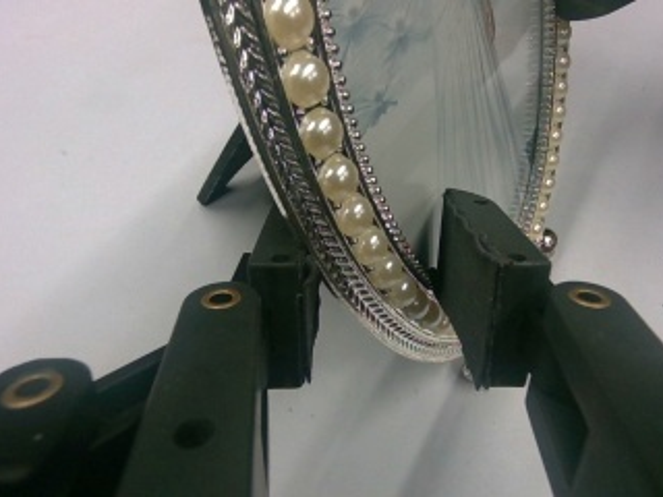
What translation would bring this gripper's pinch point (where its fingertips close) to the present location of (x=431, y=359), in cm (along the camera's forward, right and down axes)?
(-0.4, 1.4, 3.0)

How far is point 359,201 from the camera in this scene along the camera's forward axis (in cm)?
7.2

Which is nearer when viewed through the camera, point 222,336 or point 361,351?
point 222,336

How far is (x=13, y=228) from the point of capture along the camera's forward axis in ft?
0.597

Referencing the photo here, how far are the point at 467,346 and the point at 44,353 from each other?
13.9cm

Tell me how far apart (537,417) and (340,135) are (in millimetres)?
56

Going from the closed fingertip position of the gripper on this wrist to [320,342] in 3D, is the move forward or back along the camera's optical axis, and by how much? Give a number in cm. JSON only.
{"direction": "forward", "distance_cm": 4.5}

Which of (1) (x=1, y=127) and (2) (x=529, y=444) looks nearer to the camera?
(2) (x=529, y=444)

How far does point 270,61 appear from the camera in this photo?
6.2 cm

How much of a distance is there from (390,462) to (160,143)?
16.5 centimetres

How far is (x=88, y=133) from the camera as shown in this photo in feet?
0.700

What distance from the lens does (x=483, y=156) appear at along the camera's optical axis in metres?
0.111

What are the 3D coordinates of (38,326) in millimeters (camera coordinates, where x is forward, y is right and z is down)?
(158, -100, 27)

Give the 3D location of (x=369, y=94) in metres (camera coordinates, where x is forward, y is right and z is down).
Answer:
(0.077, 0.007, -0.027)

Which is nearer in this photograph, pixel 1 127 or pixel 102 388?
pixel 102 388

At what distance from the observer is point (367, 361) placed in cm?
14.8

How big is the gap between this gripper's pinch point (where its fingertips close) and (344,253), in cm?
3.3

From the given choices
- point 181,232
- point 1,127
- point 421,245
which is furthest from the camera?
point 1,127

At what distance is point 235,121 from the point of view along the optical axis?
0.714ft

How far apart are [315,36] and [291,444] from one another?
0.113 m

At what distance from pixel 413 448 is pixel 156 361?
0.089 metres

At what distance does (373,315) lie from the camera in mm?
82

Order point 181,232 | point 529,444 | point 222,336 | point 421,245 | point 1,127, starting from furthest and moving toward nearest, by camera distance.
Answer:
point 1,127 > point 181,232 > point 529,444 > point 421,245 > point 222,336

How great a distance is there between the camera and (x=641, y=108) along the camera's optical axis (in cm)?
21.9

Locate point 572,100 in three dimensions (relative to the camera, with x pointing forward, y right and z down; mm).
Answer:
(225, 124, -76)

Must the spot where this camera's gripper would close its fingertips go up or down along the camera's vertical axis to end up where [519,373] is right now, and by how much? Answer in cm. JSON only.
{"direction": "down", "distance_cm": 2.6}

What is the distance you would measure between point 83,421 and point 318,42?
0.195 ft
